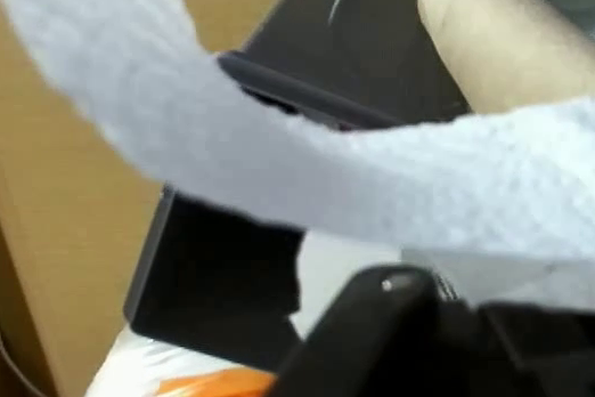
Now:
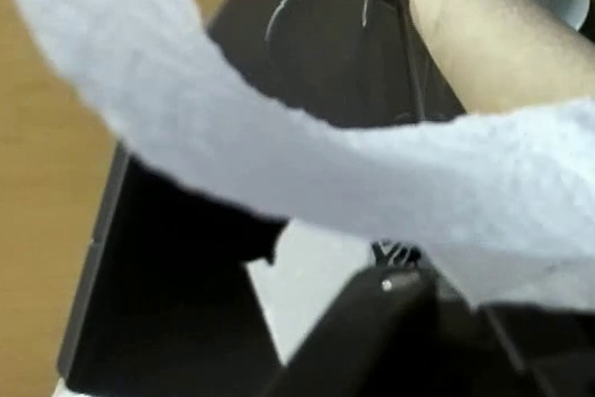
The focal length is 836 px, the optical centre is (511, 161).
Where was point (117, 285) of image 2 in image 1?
[183, 238]
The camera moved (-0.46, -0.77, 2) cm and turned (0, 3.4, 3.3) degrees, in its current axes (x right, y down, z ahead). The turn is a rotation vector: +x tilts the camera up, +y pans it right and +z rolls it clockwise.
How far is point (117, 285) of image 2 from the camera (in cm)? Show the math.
Same point in image 1: (183, 238)
Lens distortion: small
With the camera's turn undone = (183, 238) rotated by (0, -3.4, -3.3) degrees = (130, 261)
Parallax in y = 261 - 285 = -24 px
Pixels from centre = 261 - 161 = 100 px
Depth = (focal length * move down - pixels from centre * move ahead) / parallax = (836 * (-0.77) - 100 * 2) / (-24) = (-643.72 - 200) / (-24) = -843.72 / (-24) = 35.2 cm
